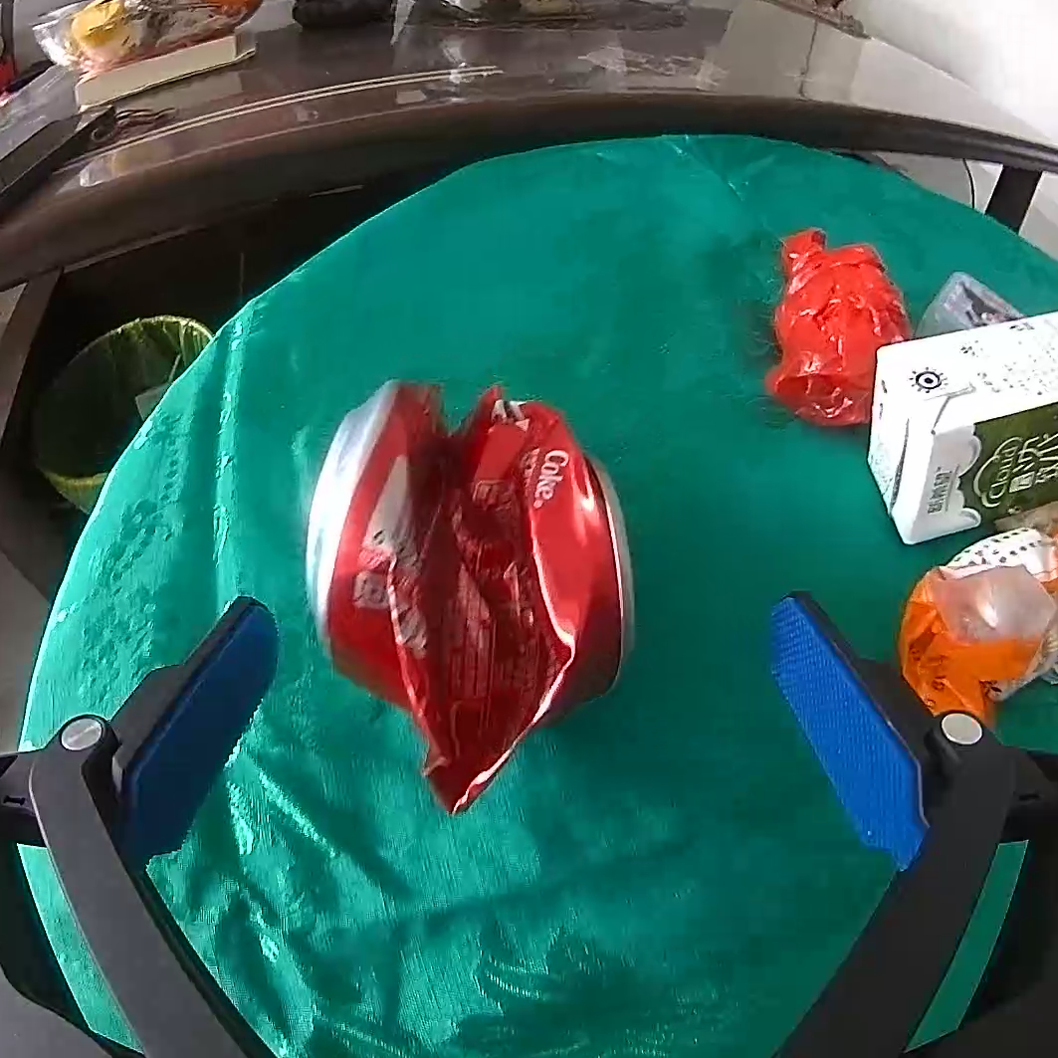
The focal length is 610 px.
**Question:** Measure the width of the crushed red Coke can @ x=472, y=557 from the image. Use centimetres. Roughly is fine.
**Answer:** approximately 6 cm

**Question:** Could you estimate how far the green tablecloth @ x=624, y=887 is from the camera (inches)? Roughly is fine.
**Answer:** approximately 4 in

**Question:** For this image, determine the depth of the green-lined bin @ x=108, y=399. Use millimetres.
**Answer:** approximately 548 mm

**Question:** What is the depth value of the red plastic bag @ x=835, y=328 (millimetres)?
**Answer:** approximately 176 mm

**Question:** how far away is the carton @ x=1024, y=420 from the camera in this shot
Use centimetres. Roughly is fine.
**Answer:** approximately 12 cm

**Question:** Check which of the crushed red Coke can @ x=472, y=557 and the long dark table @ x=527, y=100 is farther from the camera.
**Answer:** the long dark table

